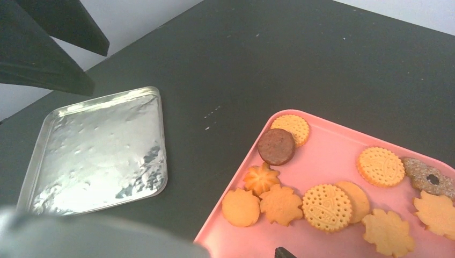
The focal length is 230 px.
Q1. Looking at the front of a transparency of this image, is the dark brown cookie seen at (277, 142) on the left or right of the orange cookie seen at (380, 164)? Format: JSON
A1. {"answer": "left"}

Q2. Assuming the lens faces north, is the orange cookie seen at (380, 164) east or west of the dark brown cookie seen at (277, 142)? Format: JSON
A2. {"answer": "east"}

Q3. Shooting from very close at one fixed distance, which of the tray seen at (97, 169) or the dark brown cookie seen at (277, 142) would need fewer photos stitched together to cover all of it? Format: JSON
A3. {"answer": "the dark brown cookie"}

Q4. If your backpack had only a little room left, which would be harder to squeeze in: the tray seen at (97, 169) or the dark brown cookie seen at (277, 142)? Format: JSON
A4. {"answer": "the tray"}

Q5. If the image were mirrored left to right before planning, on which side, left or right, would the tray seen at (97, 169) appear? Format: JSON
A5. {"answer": "right"}

